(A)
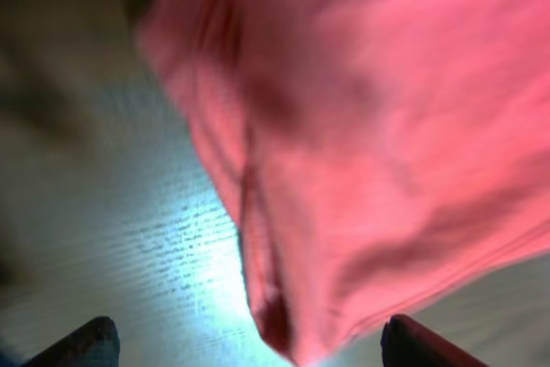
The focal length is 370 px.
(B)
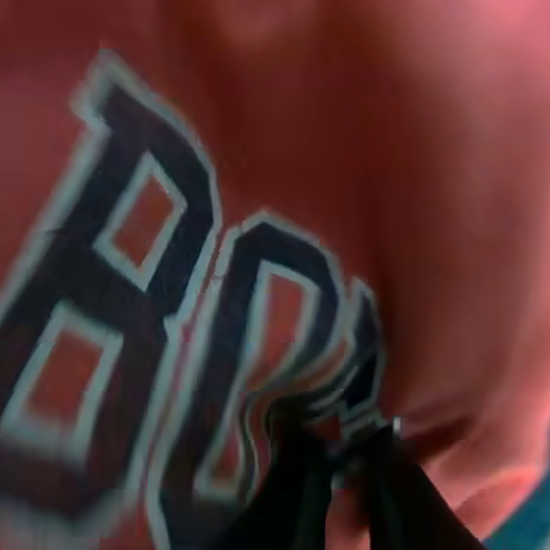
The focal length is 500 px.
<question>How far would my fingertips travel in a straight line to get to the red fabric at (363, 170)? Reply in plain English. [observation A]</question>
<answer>Around 8.4 cm to the red fabric at (363, 170).</answer>
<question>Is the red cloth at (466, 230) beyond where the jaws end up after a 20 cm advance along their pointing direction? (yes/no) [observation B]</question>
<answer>no</answer>
